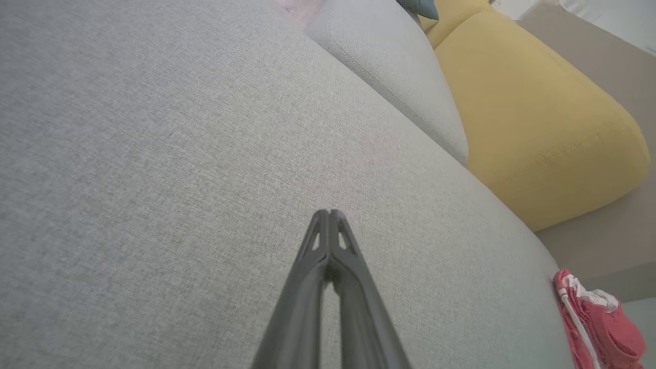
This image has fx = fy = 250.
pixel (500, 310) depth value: 29 cm
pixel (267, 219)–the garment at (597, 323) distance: 56 cm
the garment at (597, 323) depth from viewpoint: 38 cm
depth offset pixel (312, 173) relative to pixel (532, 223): -55 cm
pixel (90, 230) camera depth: 12 cm
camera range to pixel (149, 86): 17 cm
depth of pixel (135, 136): 15 cm
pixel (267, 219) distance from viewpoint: 17 cm
